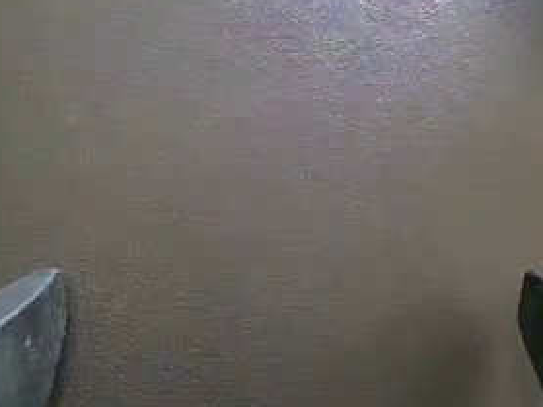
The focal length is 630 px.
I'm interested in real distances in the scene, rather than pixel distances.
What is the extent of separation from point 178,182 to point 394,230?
42 mm

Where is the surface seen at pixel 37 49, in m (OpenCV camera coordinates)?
(-0.046, -0.030, 0.123)

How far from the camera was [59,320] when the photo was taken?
0.336ft

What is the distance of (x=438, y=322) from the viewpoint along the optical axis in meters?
0.116

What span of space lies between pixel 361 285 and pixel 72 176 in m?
0.057

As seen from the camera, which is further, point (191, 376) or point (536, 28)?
point (536, 28)

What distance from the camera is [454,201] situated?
124 millimetres

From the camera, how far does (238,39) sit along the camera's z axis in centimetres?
13.0

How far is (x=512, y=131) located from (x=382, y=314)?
0.048 meters

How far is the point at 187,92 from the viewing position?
124 mm

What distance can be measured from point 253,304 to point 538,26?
3.48 inches

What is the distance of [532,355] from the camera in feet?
0.348

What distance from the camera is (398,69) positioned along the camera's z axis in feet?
0.434

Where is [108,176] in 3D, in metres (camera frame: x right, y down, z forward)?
(-0.030, -0.005, 0.117)

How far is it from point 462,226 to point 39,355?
7.9cm

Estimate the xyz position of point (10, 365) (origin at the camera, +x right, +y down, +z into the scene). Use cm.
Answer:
(-3.5, 2.2, 8.4)

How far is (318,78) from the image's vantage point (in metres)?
0.129

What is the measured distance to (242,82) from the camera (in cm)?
12.7

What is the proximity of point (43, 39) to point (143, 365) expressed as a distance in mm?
66

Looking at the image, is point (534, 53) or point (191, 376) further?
point (534, 53)
